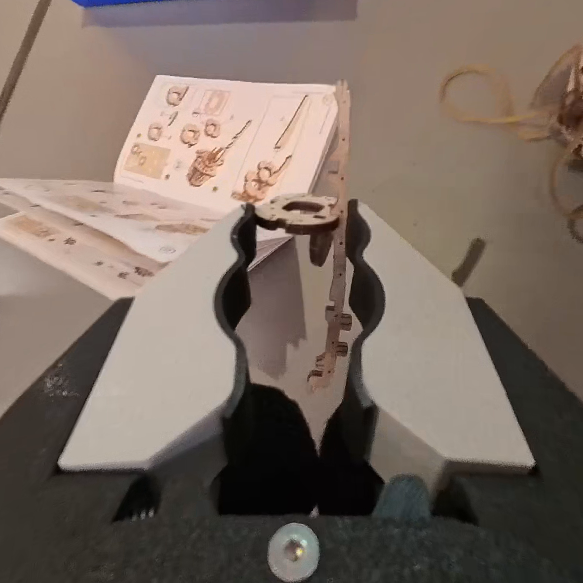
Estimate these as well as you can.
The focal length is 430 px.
The point at column 582, row 60 — depth? Reply in plain English. Roughly 15.3 cm from the viewpoint.
is the camera less than 30 cm away from the point at column 350, row 441 yep
Please estimate how far the point at column 582, row 60 lies from the point at column 350, row 441. Reply in plain English. Somewhere around 18.3 cm.
